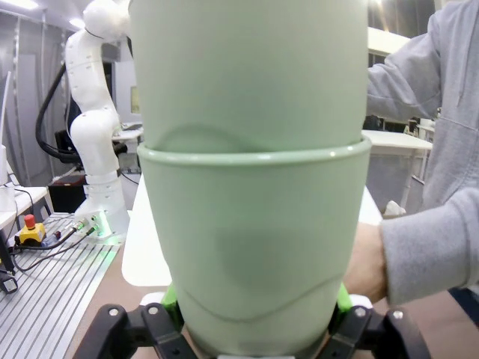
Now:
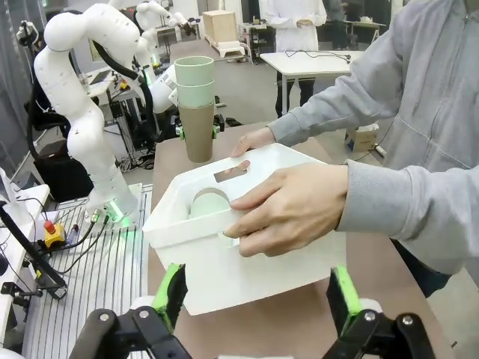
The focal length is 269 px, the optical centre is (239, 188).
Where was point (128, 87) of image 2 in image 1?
hidden
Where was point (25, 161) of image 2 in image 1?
hidden
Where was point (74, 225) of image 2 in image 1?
[57, 231]
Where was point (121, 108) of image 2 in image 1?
hidden
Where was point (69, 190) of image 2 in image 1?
hidden
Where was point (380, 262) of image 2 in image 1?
[429, 303]
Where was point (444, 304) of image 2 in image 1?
out of view
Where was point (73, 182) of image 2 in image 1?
hidden
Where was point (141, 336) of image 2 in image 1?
on the gripper
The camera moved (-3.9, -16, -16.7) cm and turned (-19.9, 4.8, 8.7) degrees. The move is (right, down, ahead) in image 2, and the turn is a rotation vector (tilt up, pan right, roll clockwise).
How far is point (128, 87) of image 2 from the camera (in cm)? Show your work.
Same point in image 1: hidden, so can't triangulate
Depth by eye ~ 212.3 cm
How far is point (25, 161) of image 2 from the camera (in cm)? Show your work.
Same point in image 1: hidden, so can't triangulate
Depth by eye ~ 329.4 cm
